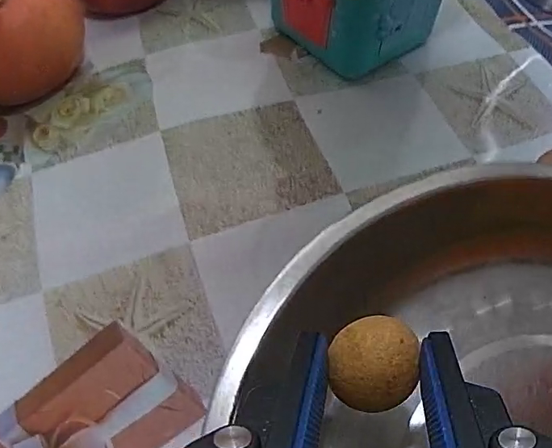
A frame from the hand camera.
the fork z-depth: not in view
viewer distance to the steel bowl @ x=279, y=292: 15.4 centimetres
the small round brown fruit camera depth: 11.6 centimetres
